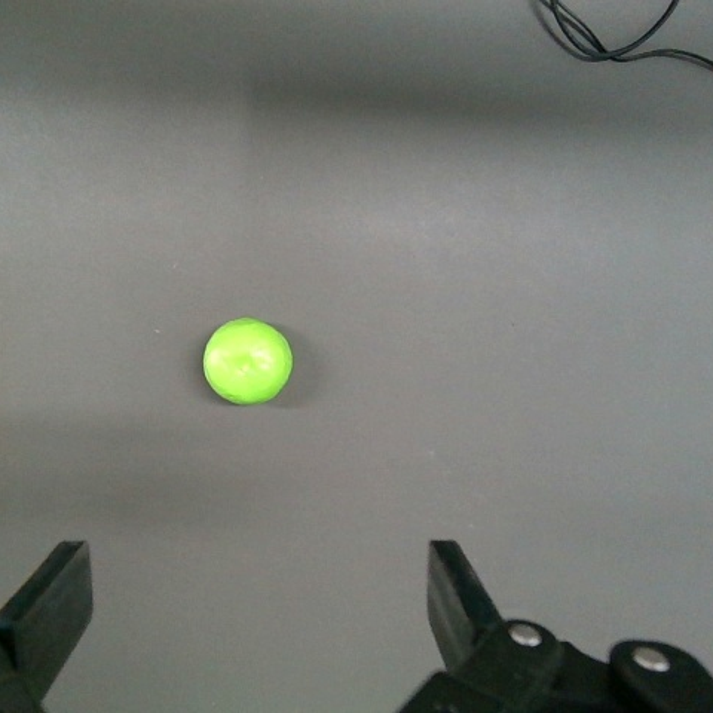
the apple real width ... 8 centimetres
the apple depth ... 48 centimetres
